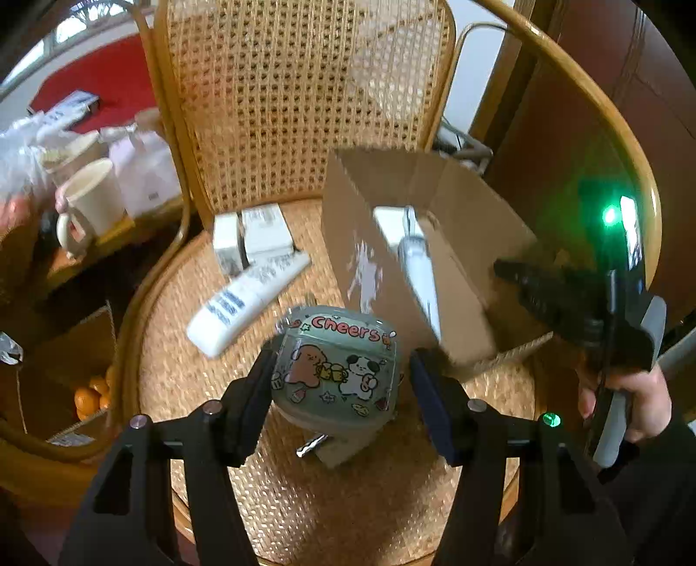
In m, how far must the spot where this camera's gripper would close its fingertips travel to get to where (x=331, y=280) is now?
0.157

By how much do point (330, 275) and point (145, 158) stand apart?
0.299 m

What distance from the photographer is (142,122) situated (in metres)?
0.342

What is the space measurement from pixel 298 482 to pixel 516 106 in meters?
1.190

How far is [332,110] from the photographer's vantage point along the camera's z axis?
282 millimetres

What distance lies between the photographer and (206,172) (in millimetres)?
262

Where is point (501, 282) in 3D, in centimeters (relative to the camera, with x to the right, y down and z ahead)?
(16.7, -0.3, 25.0)

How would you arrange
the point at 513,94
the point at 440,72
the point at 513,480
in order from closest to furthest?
the point at 513,480 < the point at 440,72 < the point at 513,94

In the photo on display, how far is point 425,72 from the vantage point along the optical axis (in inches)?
10.38

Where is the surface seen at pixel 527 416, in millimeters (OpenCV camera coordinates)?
(185, 133, 201)

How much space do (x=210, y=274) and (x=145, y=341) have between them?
10.1 cm

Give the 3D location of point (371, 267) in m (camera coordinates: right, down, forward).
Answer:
(0.019, -0.012, 0.185)

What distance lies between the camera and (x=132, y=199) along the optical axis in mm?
267

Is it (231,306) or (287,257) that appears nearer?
(231,306)

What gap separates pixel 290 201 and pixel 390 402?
0.322m

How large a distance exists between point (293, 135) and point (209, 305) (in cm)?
22.3

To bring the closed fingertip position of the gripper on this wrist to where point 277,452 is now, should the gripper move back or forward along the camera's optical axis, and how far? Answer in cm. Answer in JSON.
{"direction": "forward", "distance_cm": 3.8}

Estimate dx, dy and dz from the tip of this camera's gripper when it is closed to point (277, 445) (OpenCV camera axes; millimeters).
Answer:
(-49, 85, 41)

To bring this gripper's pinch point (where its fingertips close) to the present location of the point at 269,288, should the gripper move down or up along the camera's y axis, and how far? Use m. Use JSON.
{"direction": "up", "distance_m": 0.032}

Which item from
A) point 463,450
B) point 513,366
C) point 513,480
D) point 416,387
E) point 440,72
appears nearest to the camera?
point 463,450

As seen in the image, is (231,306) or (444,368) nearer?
(444,368)

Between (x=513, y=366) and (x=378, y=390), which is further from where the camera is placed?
(x=513, y=366)

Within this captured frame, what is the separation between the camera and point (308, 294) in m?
0.266

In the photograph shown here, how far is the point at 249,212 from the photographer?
0.317 metres

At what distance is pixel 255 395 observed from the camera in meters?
0.085

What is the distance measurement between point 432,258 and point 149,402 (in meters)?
0.340

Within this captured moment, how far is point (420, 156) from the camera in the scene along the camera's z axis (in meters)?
0.283
